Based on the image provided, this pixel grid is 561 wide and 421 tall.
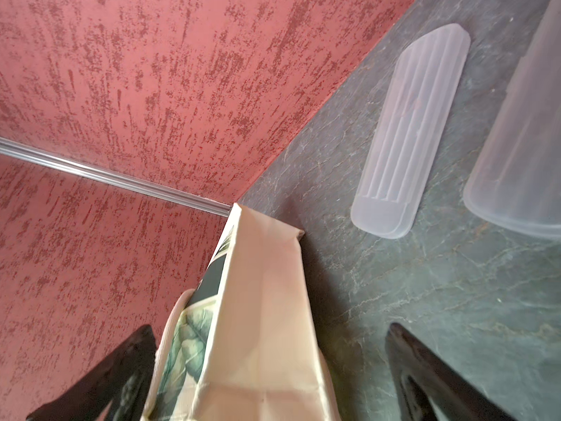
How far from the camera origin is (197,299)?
0.31 meters

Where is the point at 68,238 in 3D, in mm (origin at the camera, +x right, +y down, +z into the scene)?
(-636, 78, 668)

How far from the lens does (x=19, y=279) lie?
23.07 inches

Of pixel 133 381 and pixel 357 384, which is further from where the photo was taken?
pixel 357 384

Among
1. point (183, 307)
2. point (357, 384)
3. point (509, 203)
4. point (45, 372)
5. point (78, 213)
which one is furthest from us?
point (78, 213)

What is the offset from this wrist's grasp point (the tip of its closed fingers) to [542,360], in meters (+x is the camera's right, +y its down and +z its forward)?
(0.171, 0.040, 0.066)

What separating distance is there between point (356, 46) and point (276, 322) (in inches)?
16.72

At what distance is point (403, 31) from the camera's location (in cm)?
33.4

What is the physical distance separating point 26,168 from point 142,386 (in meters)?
0.96

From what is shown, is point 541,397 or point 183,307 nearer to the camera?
point 541,397

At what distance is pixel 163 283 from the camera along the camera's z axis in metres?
0.77

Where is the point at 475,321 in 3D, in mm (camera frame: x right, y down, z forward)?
(151, 80, 194)

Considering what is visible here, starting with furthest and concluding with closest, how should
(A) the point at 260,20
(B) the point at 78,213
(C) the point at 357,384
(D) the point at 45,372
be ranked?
1. (B) the point at 78,213
2. (D) the point at 45,372
3. (A) the point at 260,20
4. (C) the point at 357,384

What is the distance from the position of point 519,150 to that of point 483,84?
7.4 centimetres

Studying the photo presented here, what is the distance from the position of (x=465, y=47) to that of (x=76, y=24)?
562 millimetres

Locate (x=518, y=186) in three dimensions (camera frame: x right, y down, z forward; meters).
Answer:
(0.180, -0.017, 0.191)

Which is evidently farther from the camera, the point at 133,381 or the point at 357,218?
the point at 357,218

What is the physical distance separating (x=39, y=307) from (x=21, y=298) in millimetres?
46

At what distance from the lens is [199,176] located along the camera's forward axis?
0.78 meters

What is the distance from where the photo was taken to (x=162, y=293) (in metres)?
0.76

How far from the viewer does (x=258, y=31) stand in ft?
1.25

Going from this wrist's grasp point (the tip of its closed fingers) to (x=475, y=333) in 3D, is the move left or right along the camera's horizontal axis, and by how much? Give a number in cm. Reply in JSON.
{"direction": "right", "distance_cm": 15.5}

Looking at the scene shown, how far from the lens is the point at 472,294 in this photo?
20.0 centimetres

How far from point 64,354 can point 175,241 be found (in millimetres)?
392

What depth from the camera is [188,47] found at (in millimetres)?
403

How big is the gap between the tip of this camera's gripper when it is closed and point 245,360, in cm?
17.3

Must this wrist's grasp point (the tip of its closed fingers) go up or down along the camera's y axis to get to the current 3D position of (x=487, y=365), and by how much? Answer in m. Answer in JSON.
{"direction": "down", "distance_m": 0.056}
